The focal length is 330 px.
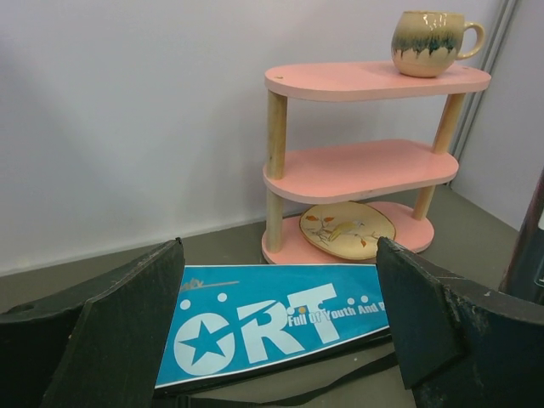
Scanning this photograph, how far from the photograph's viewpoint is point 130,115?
60.0cm

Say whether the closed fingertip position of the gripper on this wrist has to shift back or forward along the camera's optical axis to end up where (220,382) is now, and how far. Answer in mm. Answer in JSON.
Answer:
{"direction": "forward", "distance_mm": 315}

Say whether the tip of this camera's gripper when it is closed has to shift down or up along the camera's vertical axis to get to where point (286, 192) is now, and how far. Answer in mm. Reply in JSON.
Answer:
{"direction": "up", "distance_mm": 39}

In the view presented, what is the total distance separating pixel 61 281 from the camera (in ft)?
2.054

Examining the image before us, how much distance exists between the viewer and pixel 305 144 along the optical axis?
0.782m

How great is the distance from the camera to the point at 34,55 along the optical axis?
50.4cm

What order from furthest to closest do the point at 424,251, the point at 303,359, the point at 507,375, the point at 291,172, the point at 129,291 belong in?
the point at 424,251 > the point at 291,172 > the point at 303,359 > the point at 129,291 > the point at 507,375

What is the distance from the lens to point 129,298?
97 millimetres

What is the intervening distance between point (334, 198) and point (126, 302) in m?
0.465

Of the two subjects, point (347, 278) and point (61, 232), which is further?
point (61, 232)

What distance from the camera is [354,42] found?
694mm

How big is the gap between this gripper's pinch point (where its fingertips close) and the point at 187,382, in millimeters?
399

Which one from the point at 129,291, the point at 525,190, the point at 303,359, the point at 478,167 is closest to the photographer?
the point at 129,291

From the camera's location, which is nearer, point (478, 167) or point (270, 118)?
point (270, 118)

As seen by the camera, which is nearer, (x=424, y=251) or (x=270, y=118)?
(x=270, y=118)

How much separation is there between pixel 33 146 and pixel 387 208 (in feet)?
2.408

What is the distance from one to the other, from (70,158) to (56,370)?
637 millimetres

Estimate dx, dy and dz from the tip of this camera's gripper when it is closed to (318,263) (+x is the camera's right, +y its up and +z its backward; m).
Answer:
(0.077, -0.092, -0.473)

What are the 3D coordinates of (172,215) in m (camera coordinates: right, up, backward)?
(-0.229, -0.024, -0.736)

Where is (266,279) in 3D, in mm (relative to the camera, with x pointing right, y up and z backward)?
(-18, -134, -599)

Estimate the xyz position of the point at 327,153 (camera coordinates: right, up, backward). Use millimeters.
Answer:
(103, 103, -669)

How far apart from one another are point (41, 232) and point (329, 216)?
1.939 ft

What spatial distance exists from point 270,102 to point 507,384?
47.8 centimetres

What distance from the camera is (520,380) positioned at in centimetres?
6.1

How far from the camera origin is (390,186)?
569 millimetres

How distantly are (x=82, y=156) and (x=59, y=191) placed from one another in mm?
82

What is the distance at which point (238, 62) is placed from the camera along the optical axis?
0.625 meters
